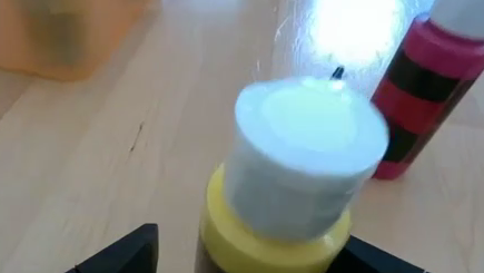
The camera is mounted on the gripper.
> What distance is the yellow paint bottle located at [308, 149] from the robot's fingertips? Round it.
6 cm
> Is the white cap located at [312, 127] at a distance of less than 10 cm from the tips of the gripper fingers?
yes
